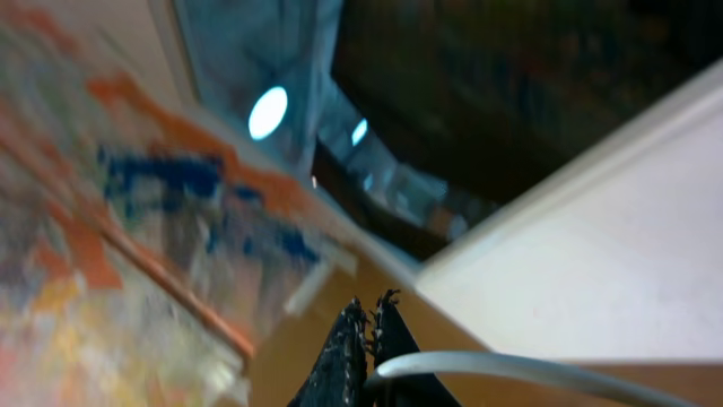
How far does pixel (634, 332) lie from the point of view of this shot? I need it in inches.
It's 25.2 inches away.
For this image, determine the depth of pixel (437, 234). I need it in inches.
That's 36.2 inches.
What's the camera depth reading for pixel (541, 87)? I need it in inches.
The depth is 63.2 inches.
